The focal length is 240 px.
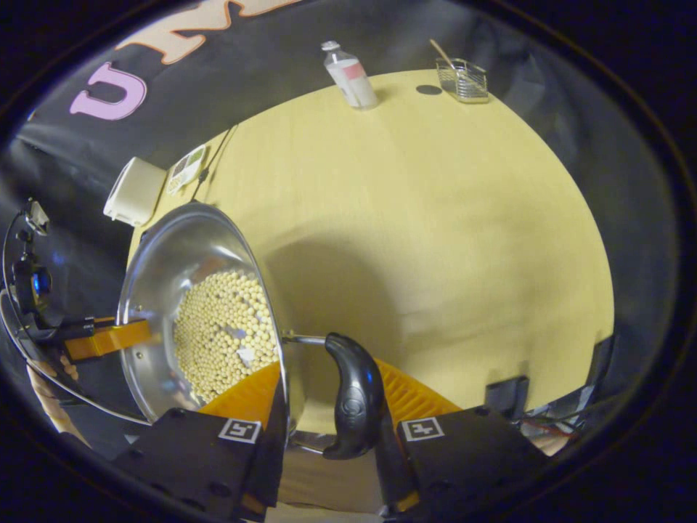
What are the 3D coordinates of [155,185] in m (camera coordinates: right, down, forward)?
(-0.625, -0.293, 0.526)

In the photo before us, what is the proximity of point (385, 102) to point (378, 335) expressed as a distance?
1.532 feet

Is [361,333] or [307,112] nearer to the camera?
[361,333]

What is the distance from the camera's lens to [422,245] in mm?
265

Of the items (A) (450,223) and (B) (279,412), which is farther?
(A) (450,223)

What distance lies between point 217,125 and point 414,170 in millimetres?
580

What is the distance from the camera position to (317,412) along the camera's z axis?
0.778ft

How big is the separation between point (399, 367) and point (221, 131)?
2.513ft

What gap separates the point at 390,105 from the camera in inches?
13.68

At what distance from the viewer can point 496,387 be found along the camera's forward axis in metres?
0.183

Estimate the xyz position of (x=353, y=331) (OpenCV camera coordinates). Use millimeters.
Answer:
(8, 93, 262)

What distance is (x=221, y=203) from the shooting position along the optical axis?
1.358 feet

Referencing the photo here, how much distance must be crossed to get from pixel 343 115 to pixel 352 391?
19.22 inches

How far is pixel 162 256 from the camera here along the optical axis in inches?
7.53

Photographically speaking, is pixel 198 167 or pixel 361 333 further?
pixel 198 167

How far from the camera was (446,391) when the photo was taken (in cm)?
20.6

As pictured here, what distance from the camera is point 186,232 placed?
0.587 ft

